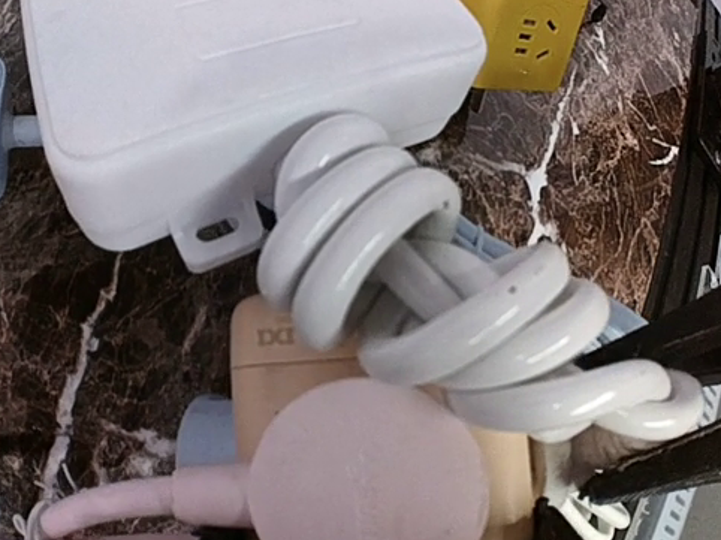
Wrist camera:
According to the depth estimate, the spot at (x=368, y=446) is 72mm from the camera.
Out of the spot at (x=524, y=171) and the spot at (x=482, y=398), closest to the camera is the spot at (x=482, y=398).
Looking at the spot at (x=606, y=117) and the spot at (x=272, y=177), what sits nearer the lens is the spot at (x=272, y=177).
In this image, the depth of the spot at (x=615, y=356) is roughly 90mm.
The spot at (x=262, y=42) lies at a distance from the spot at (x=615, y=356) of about 84mm.
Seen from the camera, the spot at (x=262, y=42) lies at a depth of 74mm.
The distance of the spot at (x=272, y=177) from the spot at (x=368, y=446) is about 46mm.
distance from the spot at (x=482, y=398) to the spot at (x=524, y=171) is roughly 207mm
